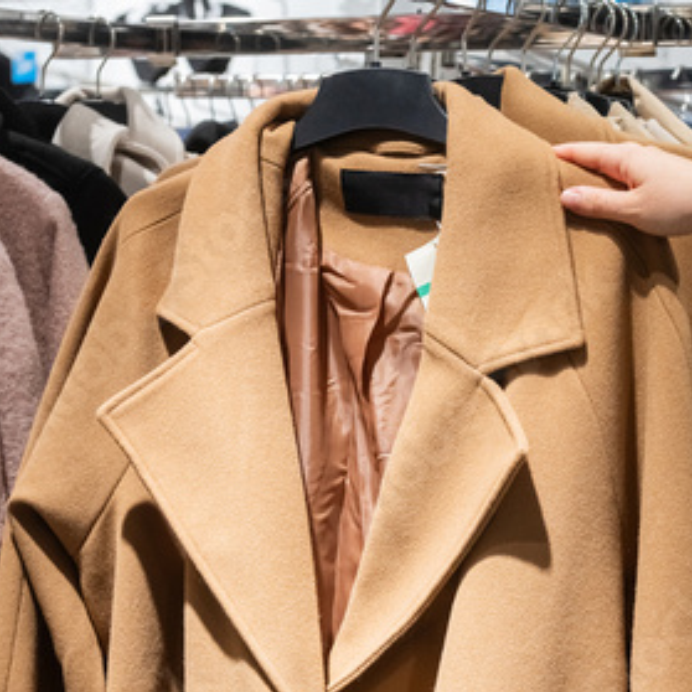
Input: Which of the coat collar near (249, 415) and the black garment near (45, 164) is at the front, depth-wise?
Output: coat collar
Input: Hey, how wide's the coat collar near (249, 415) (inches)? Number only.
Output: 14.1
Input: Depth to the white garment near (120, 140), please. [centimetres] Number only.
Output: 242.1
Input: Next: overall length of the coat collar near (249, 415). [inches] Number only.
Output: 21.6
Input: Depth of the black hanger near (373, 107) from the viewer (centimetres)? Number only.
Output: 205.1
